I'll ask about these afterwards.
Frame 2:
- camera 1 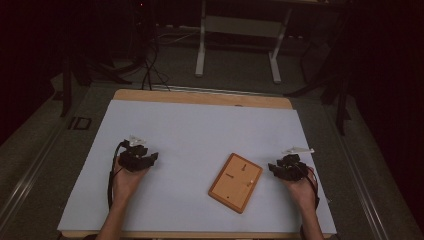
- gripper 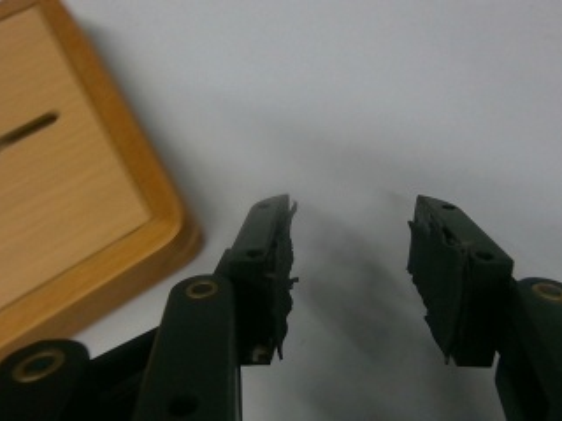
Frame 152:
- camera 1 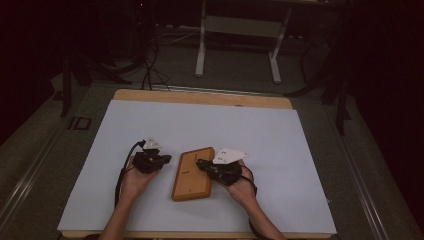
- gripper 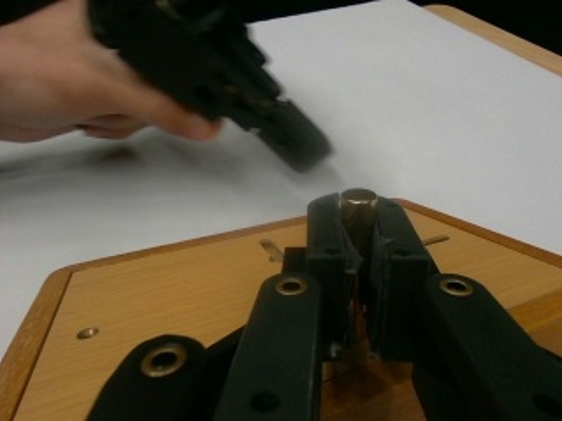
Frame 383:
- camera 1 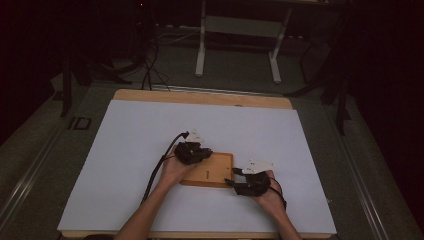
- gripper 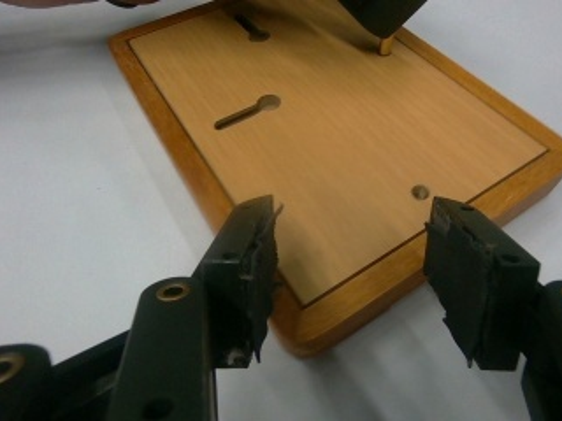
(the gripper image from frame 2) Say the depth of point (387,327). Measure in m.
~0.114 m
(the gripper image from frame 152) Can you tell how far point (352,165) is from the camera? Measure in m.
~0.260 m
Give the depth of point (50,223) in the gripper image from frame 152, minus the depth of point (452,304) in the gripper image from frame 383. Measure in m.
0.155 m
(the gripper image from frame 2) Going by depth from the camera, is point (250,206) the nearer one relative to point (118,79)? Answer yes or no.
yes
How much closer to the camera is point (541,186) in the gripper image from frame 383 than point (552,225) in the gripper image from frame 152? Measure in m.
0.100 m
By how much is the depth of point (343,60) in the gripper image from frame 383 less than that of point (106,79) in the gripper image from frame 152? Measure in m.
0.034 m
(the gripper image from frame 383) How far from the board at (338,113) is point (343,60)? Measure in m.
~0.033 m
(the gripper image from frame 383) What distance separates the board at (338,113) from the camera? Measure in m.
~0.148 m
